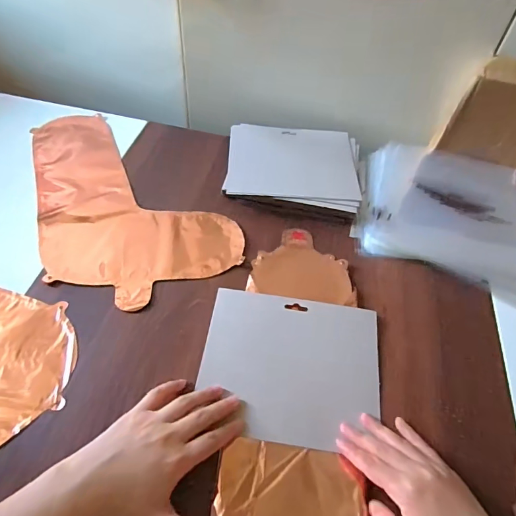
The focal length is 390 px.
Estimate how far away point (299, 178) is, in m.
0.608
